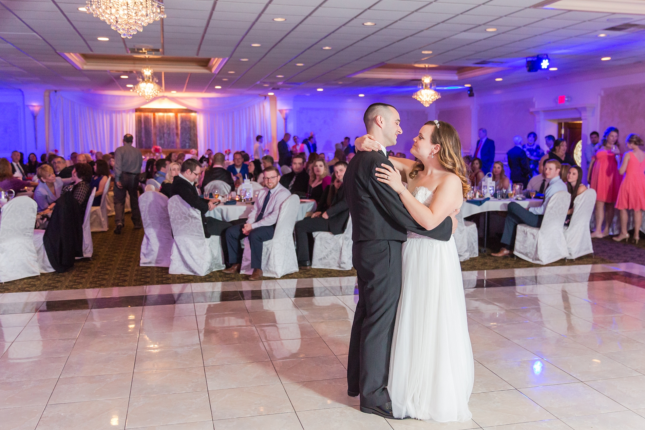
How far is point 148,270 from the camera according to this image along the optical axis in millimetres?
6310

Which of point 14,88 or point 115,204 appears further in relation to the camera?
point 14,88

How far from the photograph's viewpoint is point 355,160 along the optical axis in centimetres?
264

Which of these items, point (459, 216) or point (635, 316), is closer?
point (635, 316)

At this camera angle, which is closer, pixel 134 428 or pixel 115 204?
pixel 134 428

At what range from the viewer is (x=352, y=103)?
60.2 ft

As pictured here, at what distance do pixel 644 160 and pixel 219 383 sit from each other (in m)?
7.61

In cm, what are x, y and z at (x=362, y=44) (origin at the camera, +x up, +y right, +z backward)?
(261, 61, -856)

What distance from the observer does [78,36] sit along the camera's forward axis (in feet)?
26.0

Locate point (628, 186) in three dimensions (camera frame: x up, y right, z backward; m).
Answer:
(0.41, 4.42, -8.02)

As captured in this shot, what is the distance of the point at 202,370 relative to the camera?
3.39 m

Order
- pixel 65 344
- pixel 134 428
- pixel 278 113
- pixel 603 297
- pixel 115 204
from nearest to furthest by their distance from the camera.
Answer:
pixel 134 428
pixel 65 344
pixel 603 297
pixel 115 204
pixel 278 113

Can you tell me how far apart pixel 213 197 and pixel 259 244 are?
1254 mm

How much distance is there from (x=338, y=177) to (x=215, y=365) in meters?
3.13

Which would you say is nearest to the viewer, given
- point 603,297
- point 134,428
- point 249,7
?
point 134,428

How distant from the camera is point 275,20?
686 centimetres

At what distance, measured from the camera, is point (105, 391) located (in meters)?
3.10

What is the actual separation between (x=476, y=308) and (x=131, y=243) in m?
5.28

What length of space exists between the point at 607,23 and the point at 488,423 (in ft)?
19.8

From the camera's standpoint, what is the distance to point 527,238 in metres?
6.63

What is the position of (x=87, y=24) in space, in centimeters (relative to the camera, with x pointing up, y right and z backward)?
(240, -297, -710)

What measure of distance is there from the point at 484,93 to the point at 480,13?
9.71 meters

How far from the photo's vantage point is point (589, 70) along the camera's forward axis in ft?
36.8
